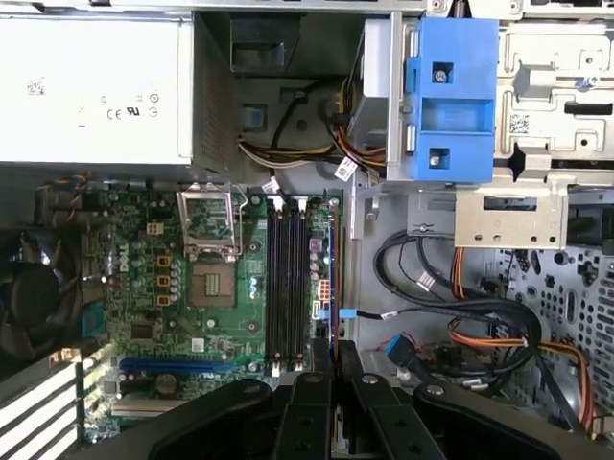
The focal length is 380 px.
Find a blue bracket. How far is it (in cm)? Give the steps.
Pixel: (451, 77)
Edges: (447, 181), (454, 19)
Apparent size = √((454 - 447)² + (181 - 19)²) = 162 px
True size ≈ 8.2 cm
Distance = focal length · true size / apparent size = 380 · 8.2 / 162 = 19.2 cm
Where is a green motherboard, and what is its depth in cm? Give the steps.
Pixel: (195, 325)
Edges: (104, 315), (317, 315)
Apparent size = 317 - 104 = 213 px
True size ≈ 20.3 cm
Distance = focal length · true size / apparent size = 380 · 20.3 / 213 = 36.2 cm
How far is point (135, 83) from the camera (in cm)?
20.4
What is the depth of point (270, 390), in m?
0.107
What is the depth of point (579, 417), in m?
0.226
